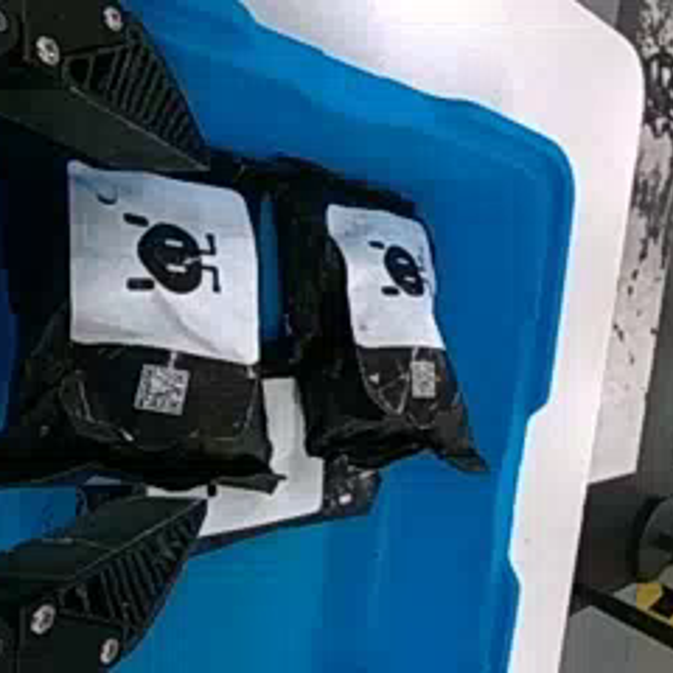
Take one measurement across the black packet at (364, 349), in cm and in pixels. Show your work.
True size ~ 12.6 cm
Opposite edges: (320, 169), (392, 460)
Apparent size = sqrt((392 - 320)**2 + (460 - 169)**2) = 300 px
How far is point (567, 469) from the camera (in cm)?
44.1
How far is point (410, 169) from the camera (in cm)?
26.5
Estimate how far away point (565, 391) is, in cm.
42.2
